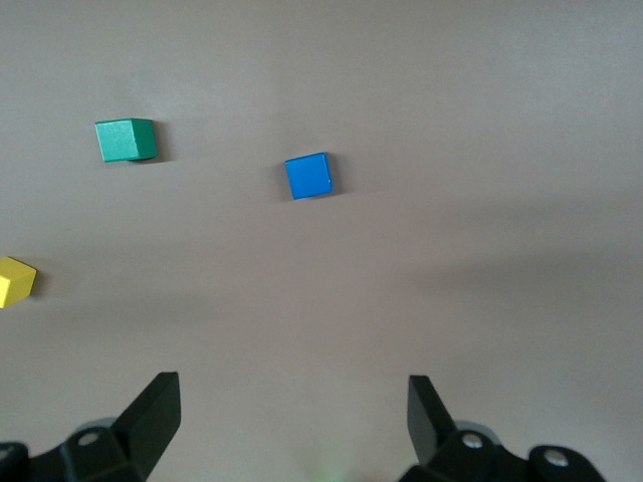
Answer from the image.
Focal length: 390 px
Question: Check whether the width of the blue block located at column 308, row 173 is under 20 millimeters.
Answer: Nope.

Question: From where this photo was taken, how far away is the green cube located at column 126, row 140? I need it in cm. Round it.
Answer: 48 centimeters.

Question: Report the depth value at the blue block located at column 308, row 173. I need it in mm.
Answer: 481 millimeters.

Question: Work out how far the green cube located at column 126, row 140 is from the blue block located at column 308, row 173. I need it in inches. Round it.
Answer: 9 inches.

